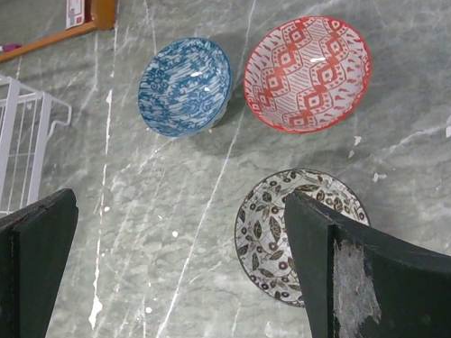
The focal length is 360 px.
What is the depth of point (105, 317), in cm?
44.3
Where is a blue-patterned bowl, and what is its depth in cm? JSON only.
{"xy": [185, 89], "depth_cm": 44.9}
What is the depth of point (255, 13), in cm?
44.1
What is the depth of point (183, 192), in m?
0.43
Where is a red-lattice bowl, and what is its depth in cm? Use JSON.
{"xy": [308, 71], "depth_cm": 38.1}
